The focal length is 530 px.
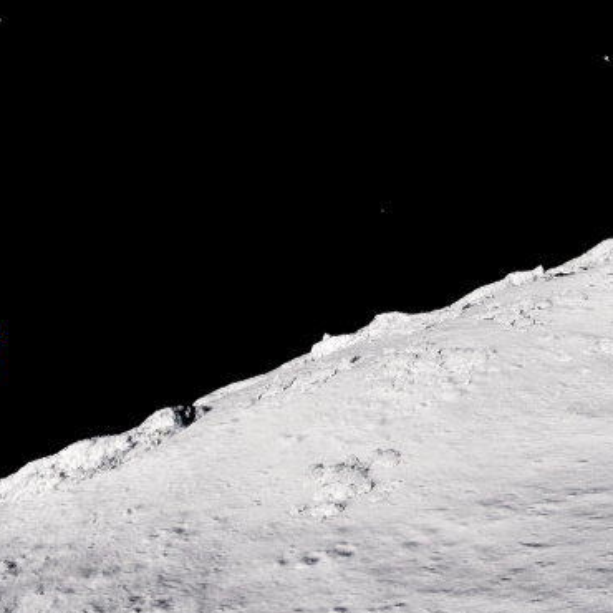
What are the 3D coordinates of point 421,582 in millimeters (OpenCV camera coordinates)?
(3020, 7068, 14388)

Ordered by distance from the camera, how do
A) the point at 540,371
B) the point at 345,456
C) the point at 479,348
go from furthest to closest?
the point at 479,348
the point at 540,371
the point at 345,456

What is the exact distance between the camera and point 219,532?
22100 mm

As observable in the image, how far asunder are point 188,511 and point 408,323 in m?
30.1

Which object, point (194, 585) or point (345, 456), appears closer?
point (194, 585)

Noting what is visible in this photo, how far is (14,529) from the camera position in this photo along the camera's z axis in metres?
30.9

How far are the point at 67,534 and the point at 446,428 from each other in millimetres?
18756

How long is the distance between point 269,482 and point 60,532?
10702 mm

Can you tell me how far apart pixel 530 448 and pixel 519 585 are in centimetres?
970

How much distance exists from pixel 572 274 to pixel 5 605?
46942 millimetres

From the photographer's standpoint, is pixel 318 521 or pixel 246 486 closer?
pixel 318 521

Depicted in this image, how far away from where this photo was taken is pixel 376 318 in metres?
54.1

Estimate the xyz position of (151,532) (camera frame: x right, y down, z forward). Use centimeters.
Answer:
(-658, 960, 2416)

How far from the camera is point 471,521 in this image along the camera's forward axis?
1730 cm

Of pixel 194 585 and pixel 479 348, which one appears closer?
pixel 194 585

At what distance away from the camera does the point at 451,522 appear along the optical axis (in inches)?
692

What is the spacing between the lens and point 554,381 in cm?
2667

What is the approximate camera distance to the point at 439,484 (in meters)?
20.8

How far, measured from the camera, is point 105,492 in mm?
32535

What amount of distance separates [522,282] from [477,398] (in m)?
34.7

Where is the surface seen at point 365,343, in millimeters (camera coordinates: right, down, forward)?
(5382, 3226, 47901)

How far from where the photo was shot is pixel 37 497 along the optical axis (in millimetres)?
37054

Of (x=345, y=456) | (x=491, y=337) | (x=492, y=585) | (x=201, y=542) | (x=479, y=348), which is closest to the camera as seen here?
(x=492, y=585)
